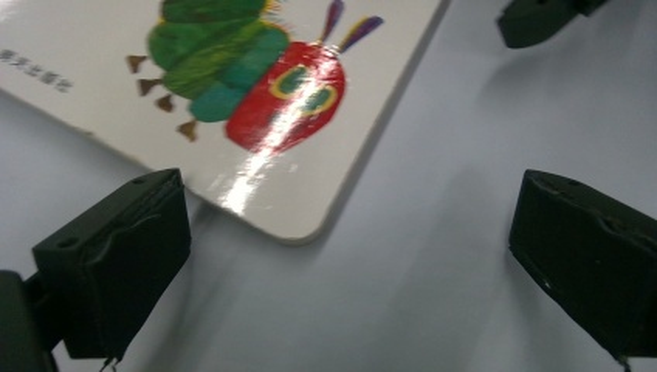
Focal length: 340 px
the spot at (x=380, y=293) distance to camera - 95mm.
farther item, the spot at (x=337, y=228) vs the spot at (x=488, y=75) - The spot at (x=488, y=75).
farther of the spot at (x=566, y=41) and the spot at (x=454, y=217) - The spot at (x=566, y=41).
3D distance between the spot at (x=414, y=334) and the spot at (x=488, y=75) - 94mm.
